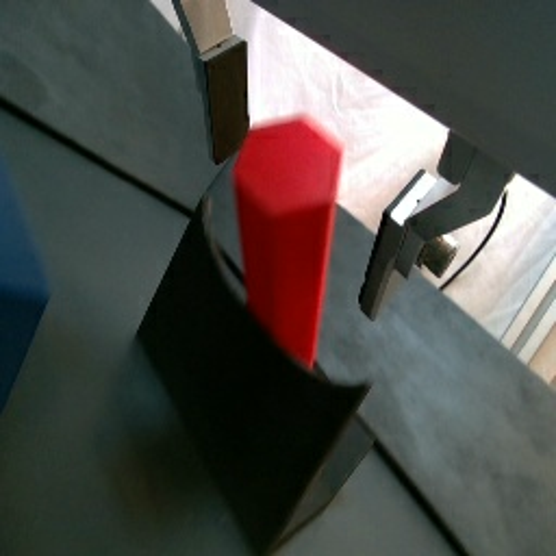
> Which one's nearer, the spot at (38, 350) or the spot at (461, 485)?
spot at (38, 350)
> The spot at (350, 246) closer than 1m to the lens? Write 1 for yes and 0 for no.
1
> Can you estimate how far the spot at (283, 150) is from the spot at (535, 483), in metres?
0.363
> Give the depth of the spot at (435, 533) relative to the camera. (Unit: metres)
0.293
